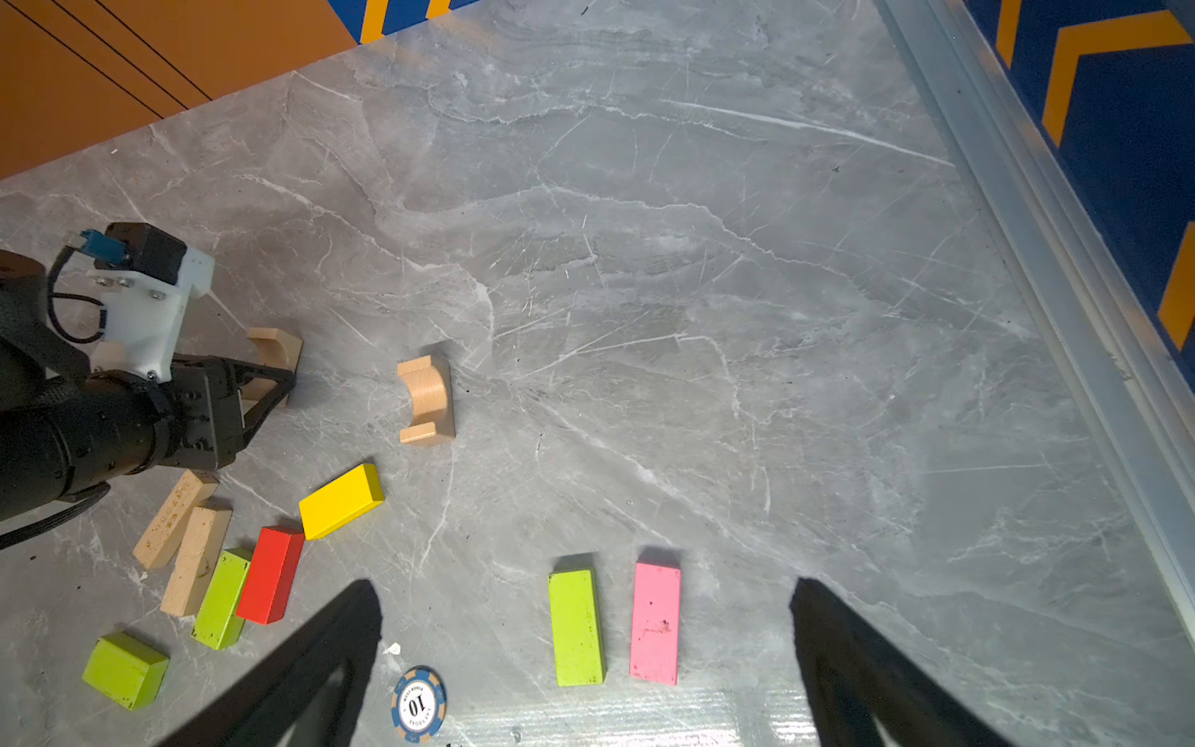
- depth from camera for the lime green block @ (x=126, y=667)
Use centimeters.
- 32.4 cm.
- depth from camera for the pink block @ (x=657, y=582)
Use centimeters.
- 26.2 cm.
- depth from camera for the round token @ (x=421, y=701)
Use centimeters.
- 28.5 cm.
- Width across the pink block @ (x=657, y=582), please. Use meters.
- 0.028 m.
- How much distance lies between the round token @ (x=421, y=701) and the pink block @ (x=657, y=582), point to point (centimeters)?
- 18.1 cm.
